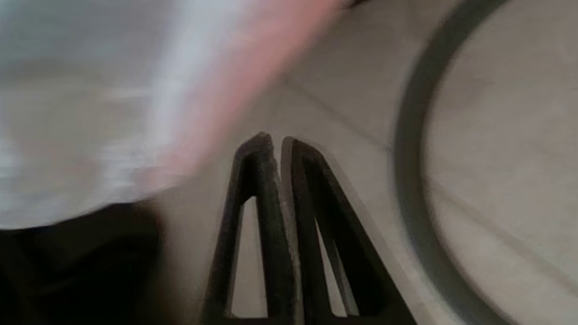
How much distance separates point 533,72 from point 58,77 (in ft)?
0.83

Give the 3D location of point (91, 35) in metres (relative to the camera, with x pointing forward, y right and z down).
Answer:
(0.160, -0.062, -0.039)

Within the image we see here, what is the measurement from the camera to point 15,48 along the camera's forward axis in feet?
0.52

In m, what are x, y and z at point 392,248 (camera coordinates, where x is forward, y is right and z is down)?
(0.387, 0.073, 0.062)

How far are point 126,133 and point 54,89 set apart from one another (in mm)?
30

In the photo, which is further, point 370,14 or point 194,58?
point 370,14

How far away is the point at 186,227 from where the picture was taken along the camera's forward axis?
532 millimetres

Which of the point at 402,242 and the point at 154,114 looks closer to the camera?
the point at 154,114

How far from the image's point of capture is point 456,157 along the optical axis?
0.34 meters

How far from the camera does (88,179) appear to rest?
207 mm

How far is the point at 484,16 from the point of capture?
0.31 metres

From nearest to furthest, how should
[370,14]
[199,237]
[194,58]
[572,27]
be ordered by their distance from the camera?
[194,58] < [572,27] < [370,14] < [199,237]

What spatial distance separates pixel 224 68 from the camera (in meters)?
0.18

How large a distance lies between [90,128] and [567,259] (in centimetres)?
27.4

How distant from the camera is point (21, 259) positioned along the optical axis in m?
0.46

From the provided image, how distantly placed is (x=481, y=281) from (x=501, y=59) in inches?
5.54

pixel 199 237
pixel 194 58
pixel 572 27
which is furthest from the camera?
pixel 199 237

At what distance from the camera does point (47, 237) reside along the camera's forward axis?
18.57 inches

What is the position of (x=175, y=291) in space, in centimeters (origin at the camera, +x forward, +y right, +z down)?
(56.6, -12.6, 14.2)

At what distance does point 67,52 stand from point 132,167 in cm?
5.6

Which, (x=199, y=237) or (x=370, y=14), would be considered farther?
(x=199, y=237)

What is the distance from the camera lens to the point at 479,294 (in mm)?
355

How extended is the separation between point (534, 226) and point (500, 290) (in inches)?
1.96
